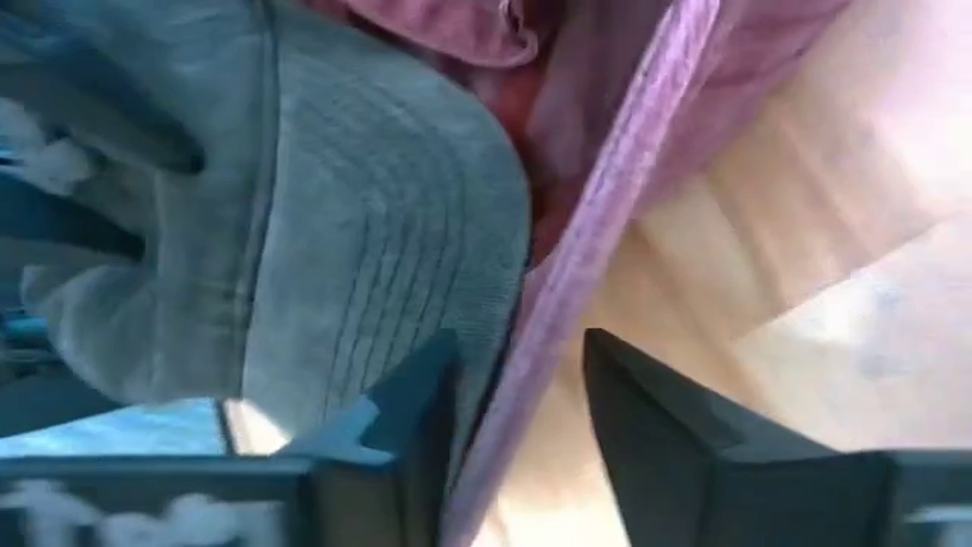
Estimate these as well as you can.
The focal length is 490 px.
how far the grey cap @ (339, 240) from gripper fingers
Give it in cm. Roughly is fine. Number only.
6

